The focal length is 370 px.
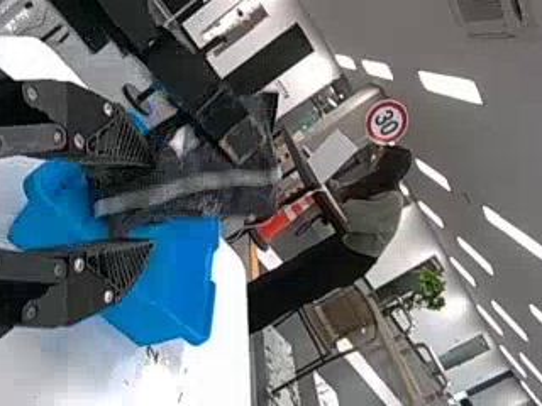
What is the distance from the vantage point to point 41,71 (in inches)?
22.14

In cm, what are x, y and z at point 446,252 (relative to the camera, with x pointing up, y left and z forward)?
(-92.7, -324.5, 680.5)

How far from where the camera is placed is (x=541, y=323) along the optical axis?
5.236 m

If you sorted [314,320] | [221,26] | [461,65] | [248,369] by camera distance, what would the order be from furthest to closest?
[221,26], [461,65], [314,320], [248,369]

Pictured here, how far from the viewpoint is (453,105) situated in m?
3.957

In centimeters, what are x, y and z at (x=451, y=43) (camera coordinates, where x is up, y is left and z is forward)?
(145.7, -163.8, 332.0)

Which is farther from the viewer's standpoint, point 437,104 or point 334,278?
point 437,104

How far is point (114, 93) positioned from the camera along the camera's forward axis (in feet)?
8.601

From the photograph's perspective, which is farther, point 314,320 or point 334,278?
point 314,320

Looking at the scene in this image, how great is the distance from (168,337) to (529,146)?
3752 millimetres

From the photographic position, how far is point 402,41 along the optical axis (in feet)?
13.536

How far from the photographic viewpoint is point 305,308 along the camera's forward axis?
2412 mm

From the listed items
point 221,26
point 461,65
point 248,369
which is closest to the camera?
point 248,369

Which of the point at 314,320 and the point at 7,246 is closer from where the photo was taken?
the point at 7,246

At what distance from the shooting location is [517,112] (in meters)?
3.065

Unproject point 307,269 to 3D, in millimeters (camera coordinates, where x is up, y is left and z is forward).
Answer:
(-354, -192, 1950)

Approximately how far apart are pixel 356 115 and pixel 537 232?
2.580m

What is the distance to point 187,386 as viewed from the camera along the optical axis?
1.439 feet

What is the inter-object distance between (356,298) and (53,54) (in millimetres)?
2288

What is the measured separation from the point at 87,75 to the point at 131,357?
250.9cm

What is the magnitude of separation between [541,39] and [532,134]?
0.959m

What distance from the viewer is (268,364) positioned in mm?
2441

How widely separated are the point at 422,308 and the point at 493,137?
13.008 ft
